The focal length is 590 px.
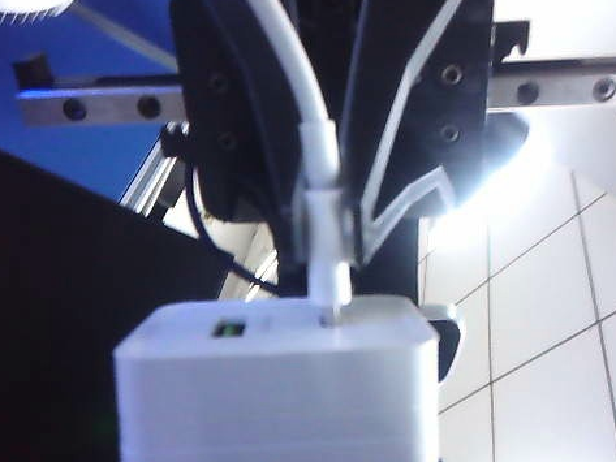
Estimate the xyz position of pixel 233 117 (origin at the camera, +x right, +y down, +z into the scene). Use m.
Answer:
(-0.018, -0.028, 0.150)

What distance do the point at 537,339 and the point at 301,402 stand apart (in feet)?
9.28

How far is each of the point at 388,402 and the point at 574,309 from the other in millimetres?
2767

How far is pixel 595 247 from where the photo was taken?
8.722ft

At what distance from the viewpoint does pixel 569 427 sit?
2246 millimetres

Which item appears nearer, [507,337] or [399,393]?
[399,393]

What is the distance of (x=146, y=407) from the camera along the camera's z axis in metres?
0.08

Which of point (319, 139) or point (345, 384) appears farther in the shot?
point (319, 139)

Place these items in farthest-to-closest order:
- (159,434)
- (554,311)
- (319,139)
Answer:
(554,311) > (319,139) > (159,434)

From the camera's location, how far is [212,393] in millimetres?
77

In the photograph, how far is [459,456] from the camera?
269.7 cm

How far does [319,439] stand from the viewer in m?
0.08

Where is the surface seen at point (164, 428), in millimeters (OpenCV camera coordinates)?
(-18, 25, 77)

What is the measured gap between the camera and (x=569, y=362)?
2412mm

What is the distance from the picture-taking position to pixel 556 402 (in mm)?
2360

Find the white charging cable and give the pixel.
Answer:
[271, 14]
